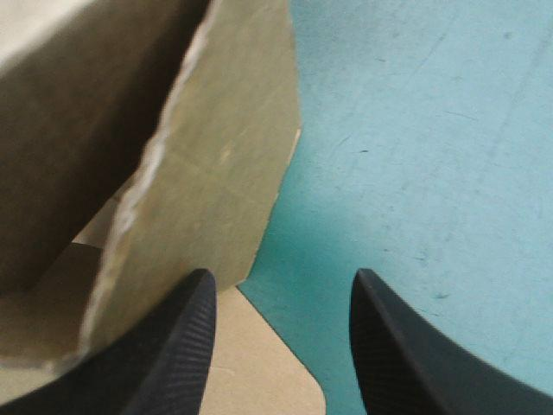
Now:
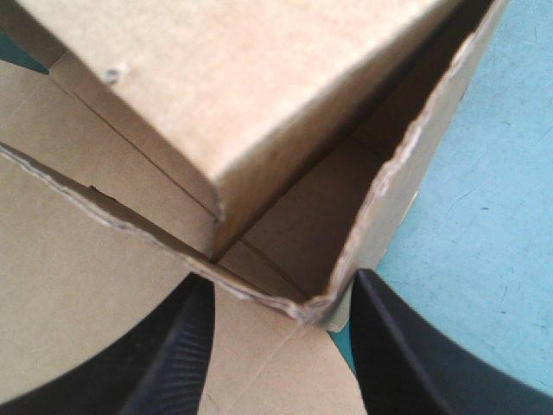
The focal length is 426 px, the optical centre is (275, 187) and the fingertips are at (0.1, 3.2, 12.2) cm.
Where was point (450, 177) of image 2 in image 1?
[330, 122]
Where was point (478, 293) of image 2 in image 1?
[362, 235]
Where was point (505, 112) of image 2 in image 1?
[378, 48]
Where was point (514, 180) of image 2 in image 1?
[390, 119]
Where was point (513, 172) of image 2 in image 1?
[389, 111]
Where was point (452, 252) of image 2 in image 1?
[336, 197]
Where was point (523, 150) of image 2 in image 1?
[397, 88]
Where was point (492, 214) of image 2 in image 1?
[372, 156]
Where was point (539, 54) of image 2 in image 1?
out of view
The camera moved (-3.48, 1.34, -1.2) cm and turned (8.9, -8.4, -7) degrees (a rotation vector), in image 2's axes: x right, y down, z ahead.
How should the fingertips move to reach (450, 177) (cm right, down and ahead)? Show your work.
Match in image 1: (330, 122)
Lens distortion: small
With the camera's turn undone = (330, 122) rotated by (-8.9, 8.4, 7) degrees = (398, 199)
Parallax in x = 398 − 450 = -52 px
Pixels from centre = 398 − 275 = 123 px
Depth = (focal length × move right − pixels from centre × move ahead) / parallax = (426 × (-3.48) − 123 × (-1.2)) / (-52) = (-1482.48 − (-147.6)) / (-52) = -1334.88 / (-52) = 25.7 cm
Right of the camera = (x − centre x) × depth / focal length = (450 − 275) × 25.7 / 426 = 10.6 cm
Down from the camera = (y − centre y) × depth / focal length = (177 − 187) × 25.7 / 426 = -0.6 cm
Offset = (right, down, depth) − fingertips = (10.6, -0.6, 25.7) − (0.1, 3.2, 12.2) = (10.5, -3.8, 13.5) cm
Between the fingers? no
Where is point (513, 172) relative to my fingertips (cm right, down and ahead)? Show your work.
Match in image 1: (389, 111)
Lens distortion: small
With the camera's turn undone = (389, 111) rotated by (-8.9, 8.4, 7) degrees = (462, 195)
Parallax in x = 462 − 513 = -51 px
Pixels from centre = 462 − 275 = 187 px
Depth = (focal length × move right − pixels from centre × move ahead) / parallax = (426 × (-3.48) − 187 × (-1.2)) / (-51) = (-1482.48 − (-224.4)) / (-51) = -1258.08 / (-51) = 24.7 cm
Right of the camera ≈ 13.6 cm
Down from the camera ≈ -0.9 cm
Offset = (right, down, depth) − fingertips = (13.6, -0.9, 24.7) − (0.1, 3.2, 12.2) = (13.5, -4.1, 12.5) cm
Between the fingers? no
